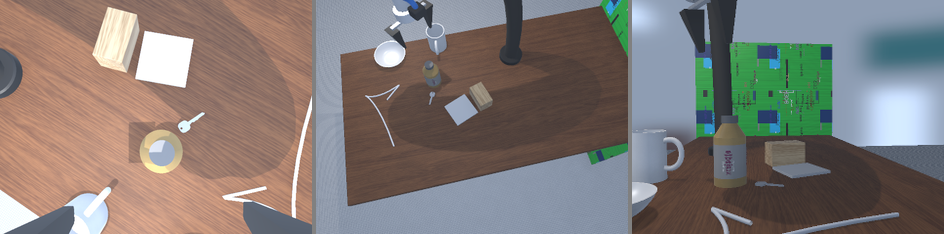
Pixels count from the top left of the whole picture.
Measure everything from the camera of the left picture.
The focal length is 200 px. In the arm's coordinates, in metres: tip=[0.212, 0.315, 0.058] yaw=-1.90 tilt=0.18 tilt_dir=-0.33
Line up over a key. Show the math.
Key: at (186, 124)
Spot straight below the gripper: (157, 171)
Error right in the picture ≈ 0.054 m
Error up in the picture ≈ 0.066 m
Picture right, in the arm's axes = (cos(yaw), sin(yaw)) = (cos(-1.90), sin(-1.90)) = (-0.323, -0.946)
Picture up, in the arm's axes = (-sin(yaw), cos(yaw)) = (0.946, -0.323)
Move = error right × picture right + error up × picture up = 0.054 × (-0.323, -0.946) + 0.066 × (0.946, -0.323) = (0.045, -0.072) m
Goal = tip + move = (0.212, 0.315) + (0.045, -0.072) = (0.257, 0.243) m
Length of the move = √(0.045² + (-0.072)²) = 0.085 m
Already lined up (within 0.02 m)? 0.085 ≥ 0.02, so no
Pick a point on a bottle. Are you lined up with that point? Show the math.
Bottle: at (160, 151)
Spot straight below the gripper: (157, 171)
Error right in the picture ≈ 0.005 m
Error up in the picture ≈ 0.027 m
Picture right, in the arm's axes = (cos(yaw), sin(yaw)) = (cos(-1.90), sin(-1.90)) = (-0.323, -0.946)
Picture up, in the arm's axes = (-sin(yaw), cos(yaw)) = (0.946, -0.323)
Move = error right × picture right + error up × picture up = 0.005 × (-0.323, -0.946) + 0.027 × (0.946, -0.323) = (0.024, -0.013) m
Goal = tip + move = (0.212, 0.315) + (0.024, -0.013) = (0.236, 0.302) m
Length of the move = √(0.024² + (-0.013)²) = 0.027 m
Lined up (within 0.02 m)? 0.027 ≥ 0.02, so no
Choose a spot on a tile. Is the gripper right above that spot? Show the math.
Tile: at (164, 58)
Spot straight below the gripper: (157, 171)
Error right in the picture ≈ 0.018 m
Error up in the picture ≈ 0.186 m
Picture right, in the arm's axes = (cos(yaw), sin(yaw)) = (cos(-1.90), sin(-1.90)) = (-0.323, -0.946)
Picture up, in the arm's axes = (-sin(yaw), cos(yaw)) = (0.946, -0.323)
Move = error right × picture right + error up × picture up = 0.018 × (-0.323, -0.946) + 0.186 × (0.946, -0.323) = (0.170, -0.077) m
Goal = tip + move = (0.212, 0.315) + (0.170, -0.077) = (0.382, 0.238) m
Length of the move = √(0.170² + (-0.077)²) = 0.187 m
Lined up (within 0.02 m)? 0.187 ≥ 0.02, so no
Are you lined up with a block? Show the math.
Block: at (116, 39)
Spot straight below the gripper: (157, 171)
Error right in the picture ≈ -0.060 m
Error up in the picture ≈ 0.200 m
Picture right, in the arm's axes = (cos(yaw), sin(yaw)) = (cos(-1.90), sin(-1.90)) = (-0.323, -0.946)
Picture up, in the arm's axes = (-sin(yaw), cos(yaw)) = (0.946, -0.323)
Move = error right × picture right + error up × picture up = -0.060 × (-0.323, -0.946) + 0.200 × (0.946, -0.323) = (0.209, -0.008) m
Goal = tip + move = (0.212, 0.315) + (0.209, -0.008) = (0.421, 0.307) m
Length of the move = √(0.209² + (-0.008)²) = 0.209 m
Lined up (within 0.02 m)? 0.209 ≥ 0.02, so no
